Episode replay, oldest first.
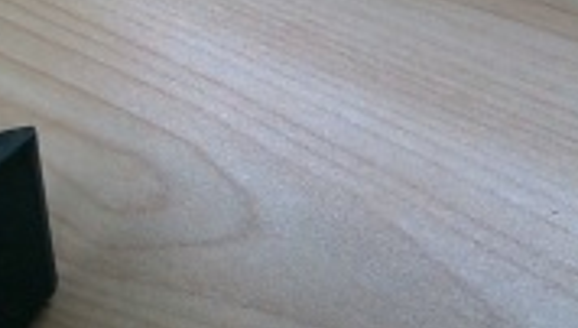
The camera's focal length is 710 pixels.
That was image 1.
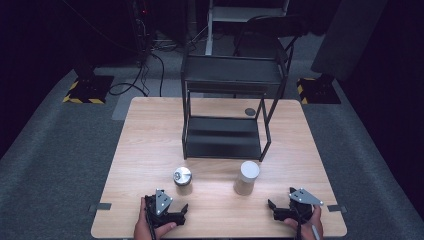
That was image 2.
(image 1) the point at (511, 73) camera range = 14 cm
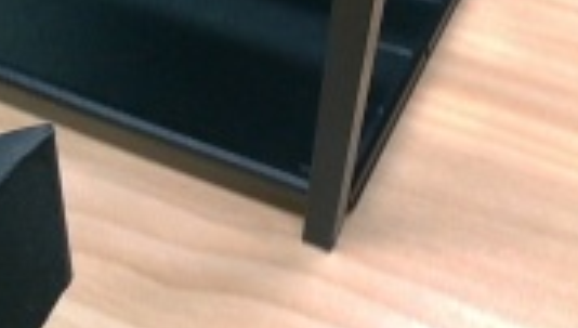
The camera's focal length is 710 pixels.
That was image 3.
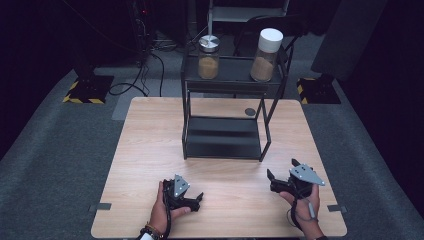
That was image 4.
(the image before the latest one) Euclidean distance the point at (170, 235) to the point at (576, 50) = 16 cm
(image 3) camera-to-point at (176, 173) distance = 18 cm
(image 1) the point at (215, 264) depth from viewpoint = 12 cm
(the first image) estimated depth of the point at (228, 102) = 14 cm
